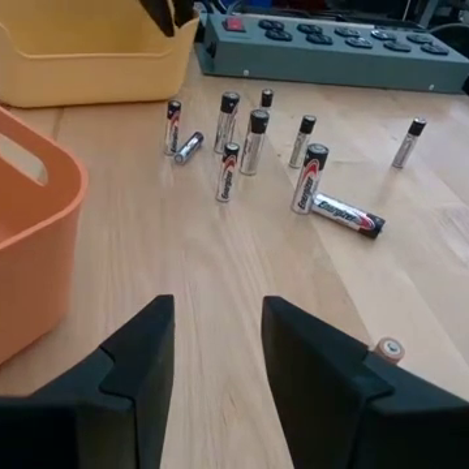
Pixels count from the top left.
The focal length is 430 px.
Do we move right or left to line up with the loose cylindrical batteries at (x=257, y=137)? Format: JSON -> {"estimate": "right"}
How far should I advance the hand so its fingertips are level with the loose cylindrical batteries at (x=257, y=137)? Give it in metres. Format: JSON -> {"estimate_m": 0.228}
